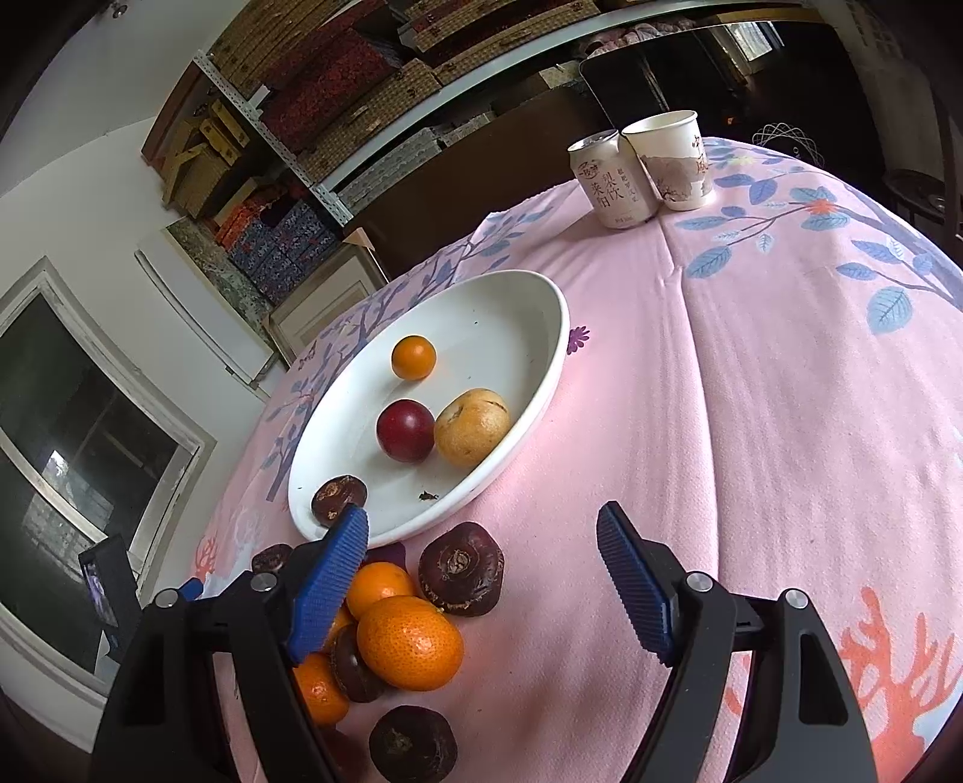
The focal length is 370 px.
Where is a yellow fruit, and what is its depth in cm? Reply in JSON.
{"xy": [472, 427], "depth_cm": 18.4}
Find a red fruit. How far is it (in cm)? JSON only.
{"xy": [405, 430], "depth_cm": 22.7}
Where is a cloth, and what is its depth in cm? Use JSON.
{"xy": [753, 421], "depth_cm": 13.0}
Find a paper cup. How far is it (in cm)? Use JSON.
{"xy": [671, 158], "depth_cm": 22.3}
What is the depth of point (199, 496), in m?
1.01
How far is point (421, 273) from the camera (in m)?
0.52
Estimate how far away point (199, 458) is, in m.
1.10
